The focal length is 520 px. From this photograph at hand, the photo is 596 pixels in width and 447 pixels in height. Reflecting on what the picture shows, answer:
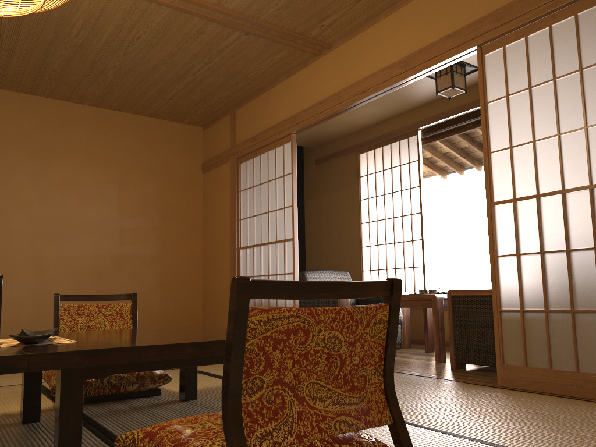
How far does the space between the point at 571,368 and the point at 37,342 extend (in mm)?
4395

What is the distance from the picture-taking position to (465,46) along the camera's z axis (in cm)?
307

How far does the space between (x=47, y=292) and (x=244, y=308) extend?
4.51 m

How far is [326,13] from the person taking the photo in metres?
3.68

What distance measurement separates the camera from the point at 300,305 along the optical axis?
16.0 feet

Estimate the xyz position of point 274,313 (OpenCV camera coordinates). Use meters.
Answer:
(-0.05, 0.17, 1.10)

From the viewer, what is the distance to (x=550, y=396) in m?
2.49

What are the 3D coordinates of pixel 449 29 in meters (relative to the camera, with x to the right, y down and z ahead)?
(0.94, -1.26, 3.19)

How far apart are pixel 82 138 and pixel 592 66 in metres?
4.56

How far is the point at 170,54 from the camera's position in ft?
13.9

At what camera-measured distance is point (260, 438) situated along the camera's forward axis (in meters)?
1.07

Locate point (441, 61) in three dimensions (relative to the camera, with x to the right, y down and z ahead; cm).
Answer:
(89, -107, 322)

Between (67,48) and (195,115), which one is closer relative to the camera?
(67,48)

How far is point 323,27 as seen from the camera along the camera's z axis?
387 centimetres

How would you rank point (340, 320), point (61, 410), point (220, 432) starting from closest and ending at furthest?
point (340, 320) → point (220, 432) → point (61, 410)

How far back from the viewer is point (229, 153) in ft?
17.9

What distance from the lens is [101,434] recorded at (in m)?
1.95

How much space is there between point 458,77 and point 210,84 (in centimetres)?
224

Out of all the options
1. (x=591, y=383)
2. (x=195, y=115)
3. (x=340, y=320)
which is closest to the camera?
(x=340, y=320)

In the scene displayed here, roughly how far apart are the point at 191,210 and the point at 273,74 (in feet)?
6.41

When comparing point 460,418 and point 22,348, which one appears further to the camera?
point 460,418

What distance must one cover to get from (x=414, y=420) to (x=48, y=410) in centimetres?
165

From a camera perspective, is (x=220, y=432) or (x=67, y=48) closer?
(x=220, y=432)
